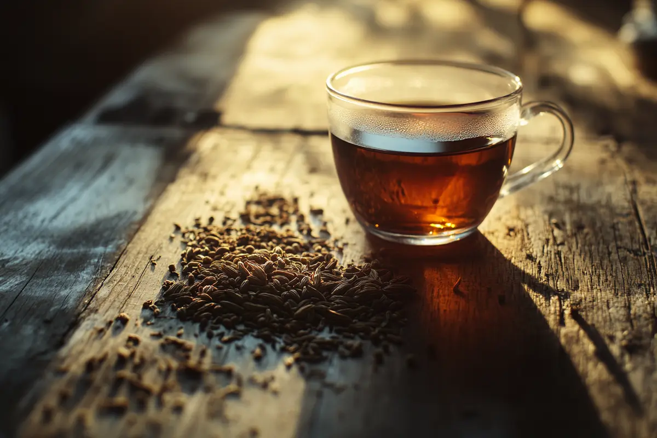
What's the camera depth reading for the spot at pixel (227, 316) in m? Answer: 0.41 metres
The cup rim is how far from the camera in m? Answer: 0.49 metres
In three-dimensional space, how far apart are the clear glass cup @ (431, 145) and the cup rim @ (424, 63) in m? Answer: 0.08 metres
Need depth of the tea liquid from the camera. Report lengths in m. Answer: 0.43 metres
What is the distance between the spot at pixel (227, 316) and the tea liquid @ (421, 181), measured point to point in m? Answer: 0.11 metres
